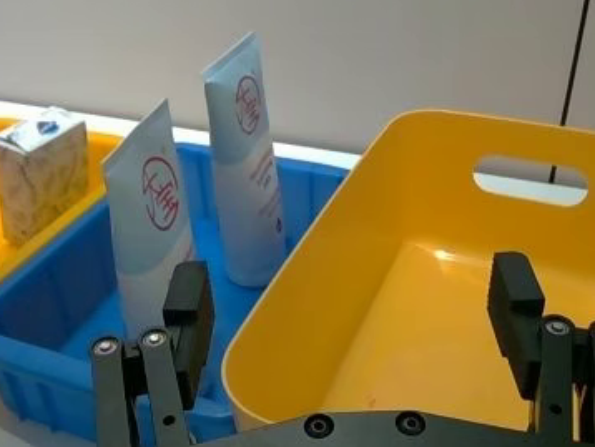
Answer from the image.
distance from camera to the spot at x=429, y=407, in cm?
37.4

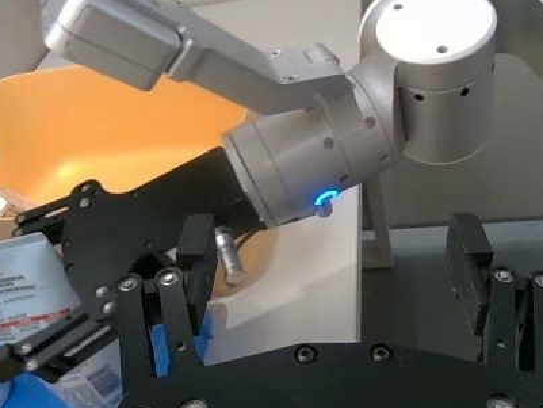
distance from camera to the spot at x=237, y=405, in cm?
11.8

